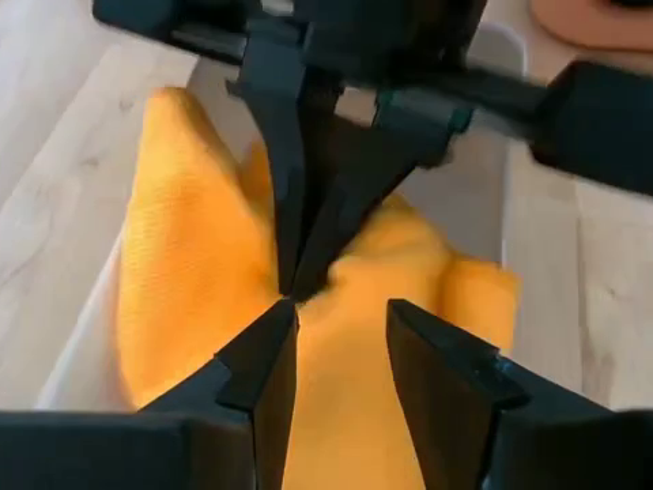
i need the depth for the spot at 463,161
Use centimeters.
It's roughly 26.4 centimeters from the lens.
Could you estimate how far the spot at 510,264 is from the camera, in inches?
Maybe 9.0 inches.
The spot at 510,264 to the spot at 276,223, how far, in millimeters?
Estimated: 133 millimeters.
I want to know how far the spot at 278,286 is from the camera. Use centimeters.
That's 17.0 centimeters.
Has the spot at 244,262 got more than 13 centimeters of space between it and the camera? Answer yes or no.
yes
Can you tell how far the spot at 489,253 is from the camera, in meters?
0.234 meters or so.
